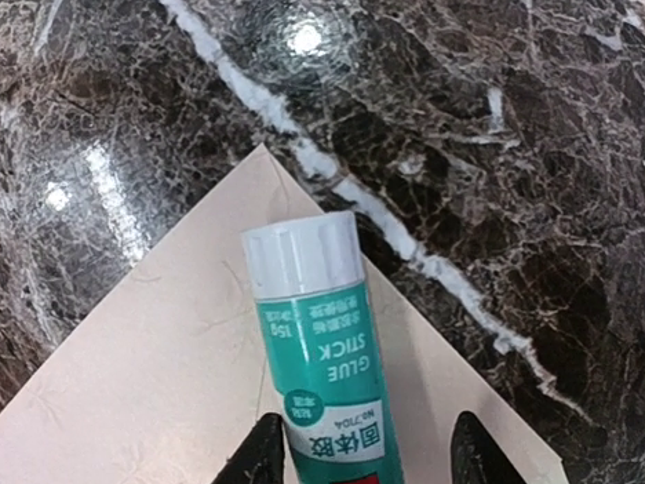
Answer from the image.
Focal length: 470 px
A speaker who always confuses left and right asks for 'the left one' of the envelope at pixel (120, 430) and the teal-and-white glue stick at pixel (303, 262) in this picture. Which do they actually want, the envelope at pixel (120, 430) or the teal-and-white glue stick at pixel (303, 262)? the teal-and-white glue stick
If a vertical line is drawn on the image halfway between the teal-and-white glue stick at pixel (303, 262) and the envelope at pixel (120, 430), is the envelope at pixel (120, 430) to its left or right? left
